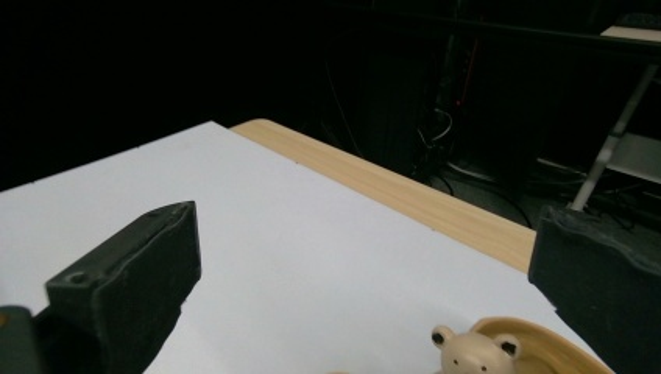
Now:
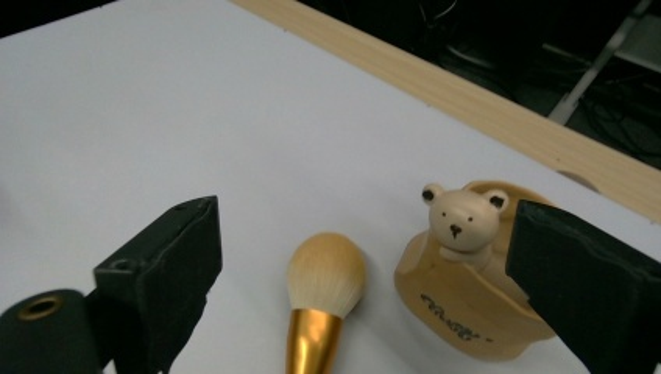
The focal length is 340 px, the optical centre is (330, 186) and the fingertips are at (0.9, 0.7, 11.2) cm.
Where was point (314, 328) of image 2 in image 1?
out of view
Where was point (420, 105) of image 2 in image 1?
[425, 229]
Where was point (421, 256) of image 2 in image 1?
out of view
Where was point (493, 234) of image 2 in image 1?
out of view
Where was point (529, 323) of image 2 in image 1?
out of view
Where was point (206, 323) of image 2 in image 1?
out of view
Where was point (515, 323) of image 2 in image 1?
out of view
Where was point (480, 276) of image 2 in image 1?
out of view
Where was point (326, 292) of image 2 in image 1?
out of view
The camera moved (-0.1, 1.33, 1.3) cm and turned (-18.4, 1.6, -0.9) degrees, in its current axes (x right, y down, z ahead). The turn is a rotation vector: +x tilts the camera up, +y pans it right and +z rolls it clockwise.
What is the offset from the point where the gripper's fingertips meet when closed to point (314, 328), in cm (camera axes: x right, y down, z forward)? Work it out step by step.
Same point in image 1: out of view, so can't triangulate
Depth ≈ 18.1 cm
Right of the camera = (x - centre x) × depth / focal length = (314 - 330) × 18.1 / 340 = -0.9 cm
Down from the camera = (y - centre y) × depth / focal length = (328 - 186) × 18.1 / 340 = 7.6 cm
From the fingertips = (right, down, depth) - fingertips = (-0.9, 7.6, 18.1) - (0.9, 0.7, 11.2) = (-1.8, 6.9, 6.9) cm
If I closed now, would that point be between the fingertips? no
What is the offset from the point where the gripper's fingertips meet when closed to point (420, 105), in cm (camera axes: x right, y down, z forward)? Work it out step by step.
Same point in image 1: (425, 229)
Lens distortion: small, but the point shifts too little to triangulate reliably
Depth ≈ 33.1 cm
Right of the camera = (x - centre x) × depth / focal length = (420 - 330) × 33.1 / 340 = 8.8 cm
Down from the camera = (y - centre y) × depth / focal length = (105 - 186) × 33.1 / 340 = -7.9 cm
From the fingertips = (right, down, depth) - fingertips = (8.8, -7.9, 33.1) - (0.9, 0.7, 11.2) = (7.9, -8.6, 21.9) cm
If I closed now, would that point be between the fingertips? no
